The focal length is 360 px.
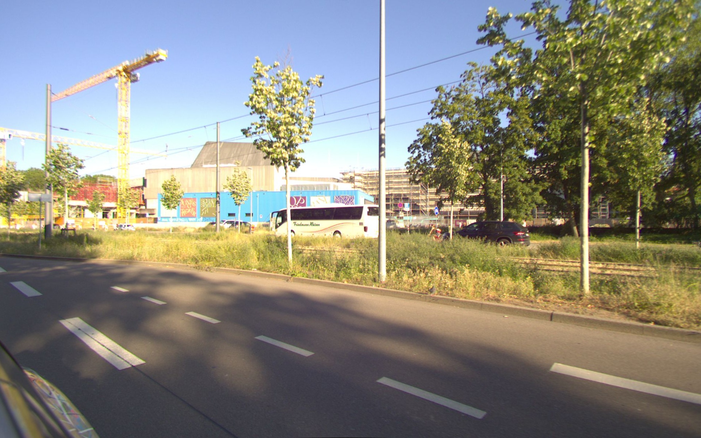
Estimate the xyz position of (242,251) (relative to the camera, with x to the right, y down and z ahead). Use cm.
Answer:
(-325, 103, 1153)

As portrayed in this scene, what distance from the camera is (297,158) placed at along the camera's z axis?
10.6 m

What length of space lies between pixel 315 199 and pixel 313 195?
1081 millimetres

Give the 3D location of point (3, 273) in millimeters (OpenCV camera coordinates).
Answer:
(-10854, 1734, 11584)

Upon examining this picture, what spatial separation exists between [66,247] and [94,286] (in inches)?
422

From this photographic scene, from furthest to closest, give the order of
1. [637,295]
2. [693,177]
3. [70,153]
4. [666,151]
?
[693,177]
[70,153]
[666,151]
[637,295]

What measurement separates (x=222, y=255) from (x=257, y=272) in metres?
2.18

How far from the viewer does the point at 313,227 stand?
114ft

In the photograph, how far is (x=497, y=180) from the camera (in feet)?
93.7

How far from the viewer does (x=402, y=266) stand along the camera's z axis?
353 inches

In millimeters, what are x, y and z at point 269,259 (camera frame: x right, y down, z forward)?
(-2371, 1277, 11370)

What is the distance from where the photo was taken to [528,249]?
47.3 ft

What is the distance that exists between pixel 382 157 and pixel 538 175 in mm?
32859

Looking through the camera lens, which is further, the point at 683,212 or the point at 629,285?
the point at 683,212

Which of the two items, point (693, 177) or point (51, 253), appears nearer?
point (51, 253)

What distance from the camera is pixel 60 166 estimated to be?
2061cm

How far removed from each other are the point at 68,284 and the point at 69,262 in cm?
697

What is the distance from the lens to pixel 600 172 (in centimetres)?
2835

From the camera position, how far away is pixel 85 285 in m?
8.97

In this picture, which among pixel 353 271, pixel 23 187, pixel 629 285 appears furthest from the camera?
pixel 23 187

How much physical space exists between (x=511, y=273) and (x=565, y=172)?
27.3 meters

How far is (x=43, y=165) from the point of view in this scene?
20475 mm

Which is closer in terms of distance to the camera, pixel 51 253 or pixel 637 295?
pixel 637 295
